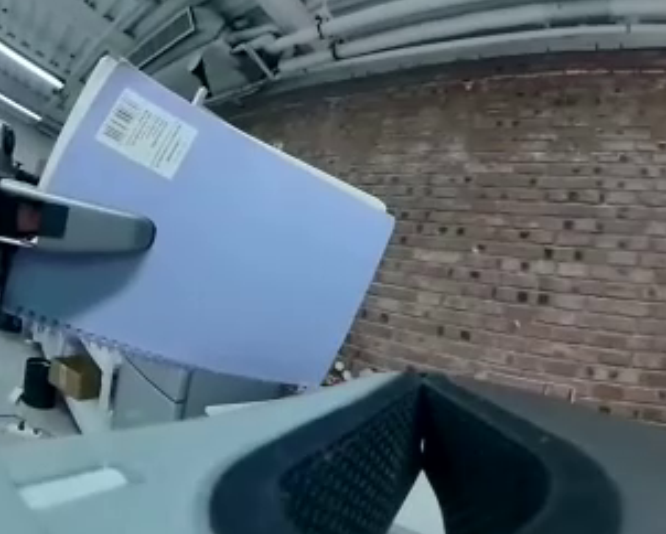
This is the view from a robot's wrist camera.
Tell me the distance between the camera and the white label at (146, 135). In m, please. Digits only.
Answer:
0.212
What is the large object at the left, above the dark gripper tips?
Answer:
A spiral-bound notebook
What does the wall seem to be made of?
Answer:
Brick
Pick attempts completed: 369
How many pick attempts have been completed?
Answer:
369 pick attempts have been completed.
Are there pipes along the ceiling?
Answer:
Yes, pipes run along the ceiling.
